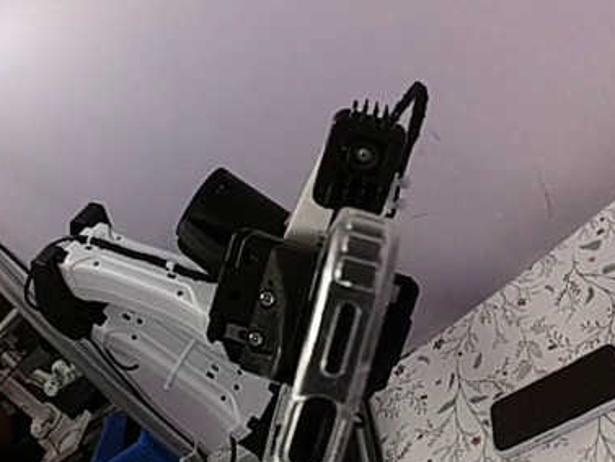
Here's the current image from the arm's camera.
Has point (201, 382) got more than 30 centimeters of space between it and the camera?
yes

What distance separates point (571, 438) from the camera, in cm?
44.7 centimeters

Does point (222, 286) appear closer to the camera than point (454, 38) in this picture?
yes

